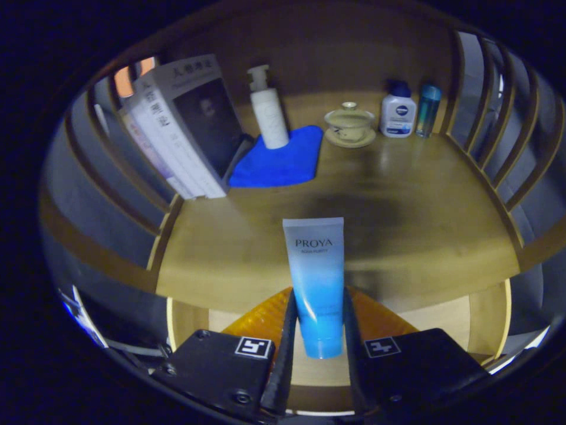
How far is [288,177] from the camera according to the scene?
260 millimetres

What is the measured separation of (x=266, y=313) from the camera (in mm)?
100

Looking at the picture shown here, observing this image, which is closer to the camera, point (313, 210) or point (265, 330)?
point (265, 330)

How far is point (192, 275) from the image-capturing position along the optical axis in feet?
0.685

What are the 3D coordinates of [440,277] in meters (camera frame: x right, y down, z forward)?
(0.155, 0.078, 0.131)

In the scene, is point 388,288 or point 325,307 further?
point 388,288

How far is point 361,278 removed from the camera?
0.524 feet

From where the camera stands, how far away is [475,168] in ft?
0.585

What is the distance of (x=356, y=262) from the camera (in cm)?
17.2

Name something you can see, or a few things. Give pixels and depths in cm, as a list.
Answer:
- white pump bottle [267,109]: 26.7 cm
- blue cloth [282,160]: 27.5 cm
- saucer [349,144]: 28.4 cm
- countertop stand leaning books [175,130]: 19.1 cm
- white lotion bottle [398,112]: 23.7 cm
- teal bottle [428,109]: 21.2 cm

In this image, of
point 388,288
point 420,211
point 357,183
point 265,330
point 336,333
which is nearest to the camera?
point 265,330

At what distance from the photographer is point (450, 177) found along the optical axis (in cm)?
20.2

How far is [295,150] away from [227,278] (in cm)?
23.1

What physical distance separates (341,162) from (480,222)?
0.766ft

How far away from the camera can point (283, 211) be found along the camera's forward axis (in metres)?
0.236

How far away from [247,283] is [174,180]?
0.215 m

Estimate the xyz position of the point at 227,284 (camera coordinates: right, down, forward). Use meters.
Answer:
(-0.066, 0.089, 0.191)

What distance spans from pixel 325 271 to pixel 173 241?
0.241 metres
